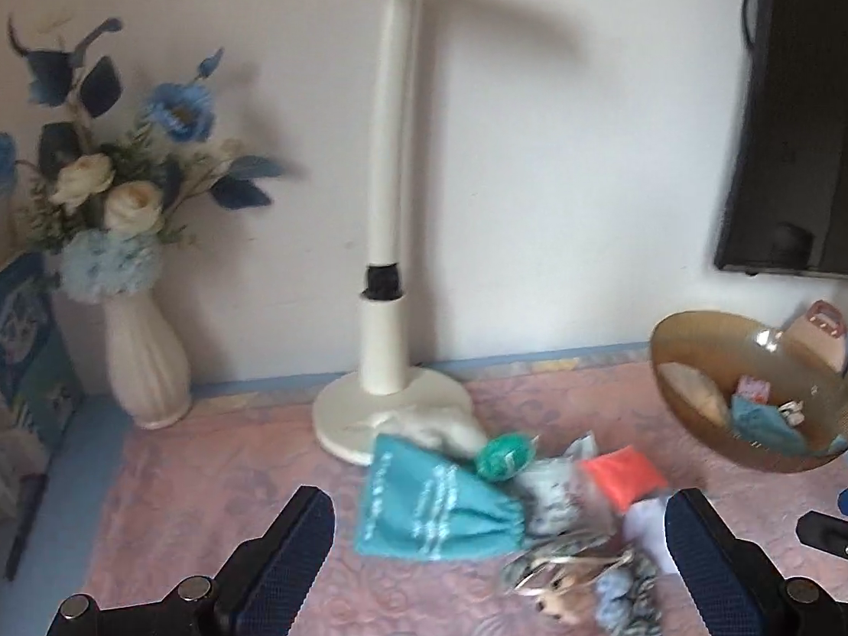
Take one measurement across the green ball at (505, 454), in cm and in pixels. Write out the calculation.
Real size ≈ 4.2 cm
Endpoints: (480, 476), (528, 436)
Apparent size = √((528 − 480)² + (476 − 436)²) = 62 px
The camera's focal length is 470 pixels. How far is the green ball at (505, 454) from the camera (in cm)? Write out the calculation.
Distance from the camera = focal length × real size ÷ apparent size = 470 × 4.2 ÷ 62 = 31.8 cm
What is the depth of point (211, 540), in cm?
29.9
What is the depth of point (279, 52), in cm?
32.3
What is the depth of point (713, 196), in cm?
54.6
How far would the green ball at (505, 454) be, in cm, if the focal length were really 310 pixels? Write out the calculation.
Distance from the camera = focal length × real size ÷ apparent size = 310 × 4.2 ÷ 62 = 21.0 cm
